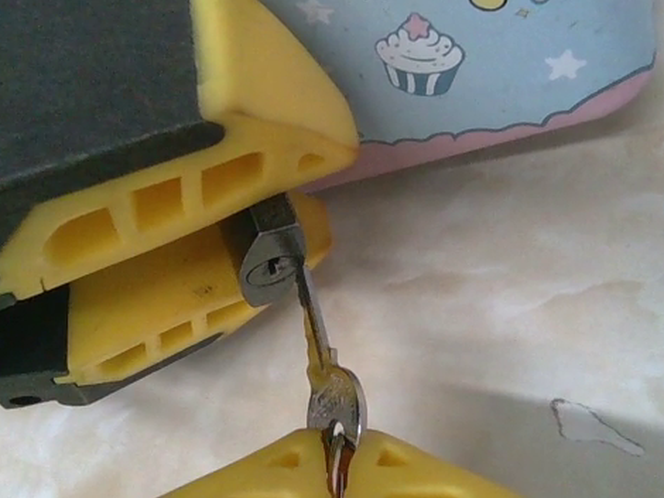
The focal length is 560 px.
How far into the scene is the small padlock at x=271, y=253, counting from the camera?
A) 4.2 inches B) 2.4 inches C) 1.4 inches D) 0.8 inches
A) 4.2 inches
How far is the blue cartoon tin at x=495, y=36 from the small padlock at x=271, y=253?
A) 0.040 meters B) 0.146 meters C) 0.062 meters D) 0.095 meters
C) 0.062 meters
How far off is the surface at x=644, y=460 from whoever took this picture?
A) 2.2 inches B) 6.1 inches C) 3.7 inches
C) 3.7 inches
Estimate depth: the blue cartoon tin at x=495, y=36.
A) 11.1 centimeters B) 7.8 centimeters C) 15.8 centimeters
A) 11.1 centimeters
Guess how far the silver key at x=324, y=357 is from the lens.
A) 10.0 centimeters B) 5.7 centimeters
A) 10.0 centimeters
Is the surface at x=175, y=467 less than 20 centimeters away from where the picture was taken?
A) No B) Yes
B) Yes
